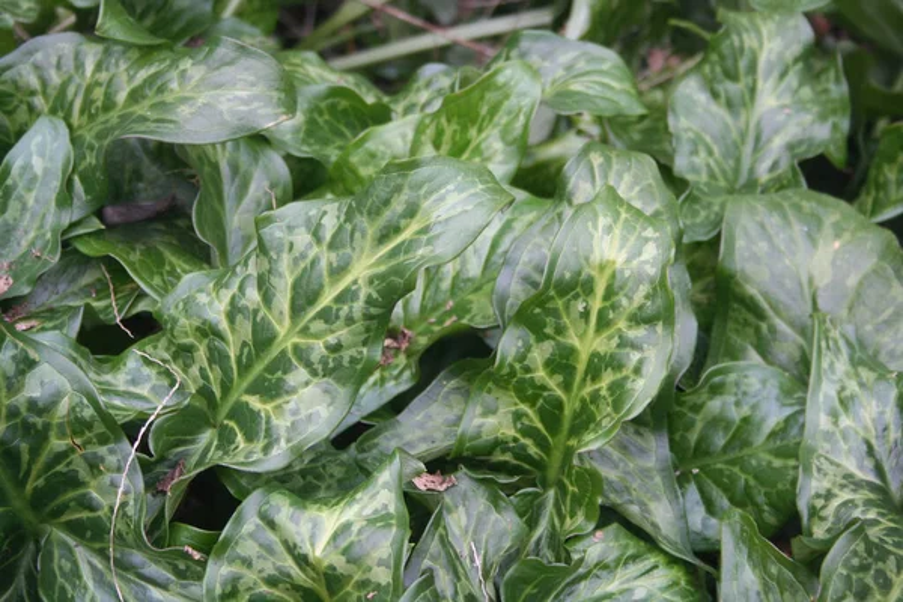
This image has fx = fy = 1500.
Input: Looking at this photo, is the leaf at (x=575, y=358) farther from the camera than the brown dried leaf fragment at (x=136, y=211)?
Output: No
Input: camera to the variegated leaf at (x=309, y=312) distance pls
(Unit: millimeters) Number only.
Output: 698
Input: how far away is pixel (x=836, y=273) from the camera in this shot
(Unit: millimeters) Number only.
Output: 810
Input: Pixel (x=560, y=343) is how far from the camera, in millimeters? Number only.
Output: 716
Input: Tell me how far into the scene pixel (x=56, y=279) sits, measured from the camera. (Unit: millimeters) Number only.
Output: 799
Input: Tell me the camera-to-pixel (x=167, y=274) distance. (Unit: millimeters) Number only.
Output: 789
